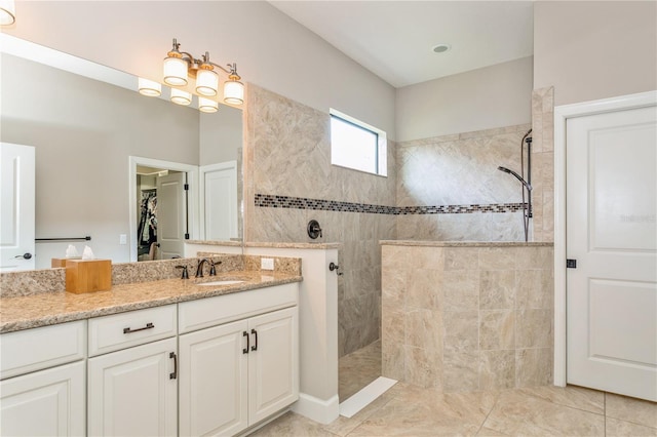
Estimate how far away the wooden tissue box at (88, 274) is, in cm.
179.4
